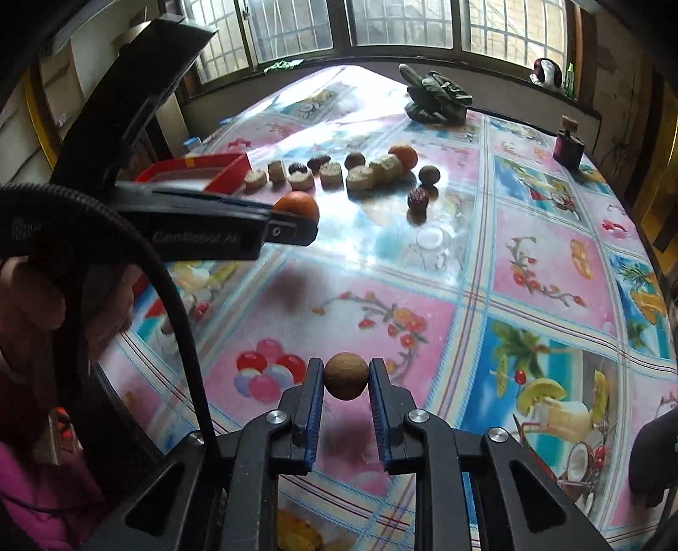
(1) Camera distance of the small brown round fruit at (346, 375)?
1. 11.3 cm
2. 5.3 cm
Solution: 1. 11.3 cm
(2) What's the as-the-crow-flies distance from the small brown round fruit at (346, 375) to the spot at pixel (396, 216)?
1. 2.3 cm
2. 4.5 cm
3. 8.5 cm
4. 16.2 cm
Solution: 4. 16.2 cm
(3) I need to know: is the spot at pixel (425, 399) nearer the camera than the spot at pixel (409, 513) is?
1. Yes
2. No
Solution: 2. No
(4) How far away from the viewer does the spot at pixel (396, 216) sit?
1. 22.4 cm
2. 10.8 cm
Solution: 1. 22.4 cm
